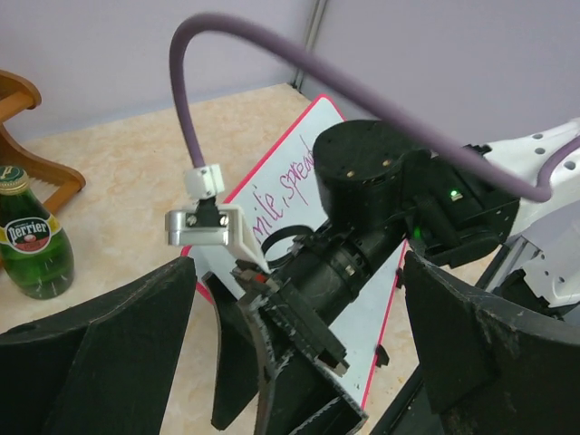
(1) Based on this wrist cam shot, is the green Perrier bottle at [32, 240] left of where the TCP is now? (yes/no)
Solution: yes
(2) How far should I advance the hand so its fingertips are level with the green Perrier bottle at [32, 240]? Roughly is fine. Use a full sentence.
Solution: Along the gripper's pointing direction, the green Perrier bottle at [32, 240] lies ahead of the fingertips by 0.14 m.
